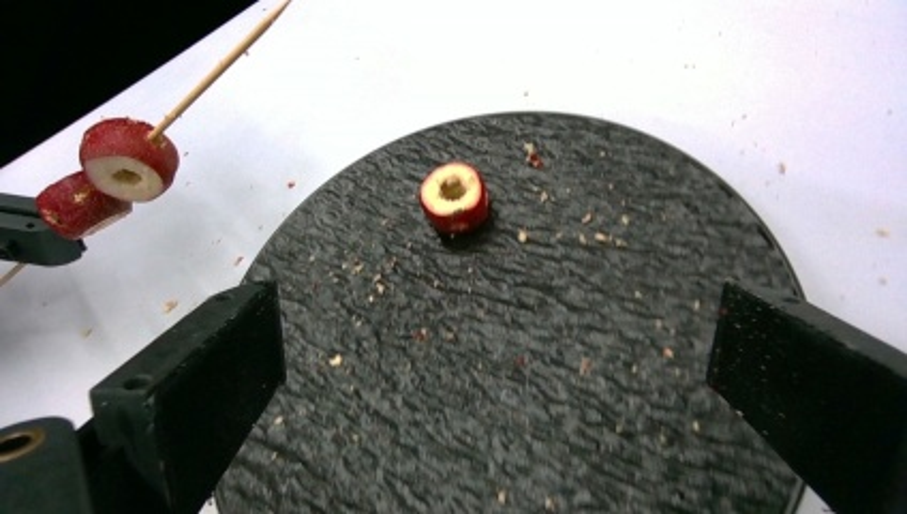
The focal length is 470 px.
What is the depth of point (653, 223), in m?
0.18
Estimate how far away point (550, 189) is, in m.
0.20
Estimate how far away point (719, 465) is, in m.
0.13
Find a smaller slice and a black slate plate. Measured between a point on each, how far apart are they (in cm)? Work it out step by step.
Smaller slice: pixel (78, 208), depth ≈ 17.8 cm
Black slate plate: pixel (495, 390), depth ≈ 16.3 cm
Gap in the image plane ≈ 17.2 cm
Depth gap = 17.8 - 16.3 = 1.5 cm
Distance = √(gap in the image plane² + depth gap²) = √(17.2² + 1.5²) = 17.3 cm
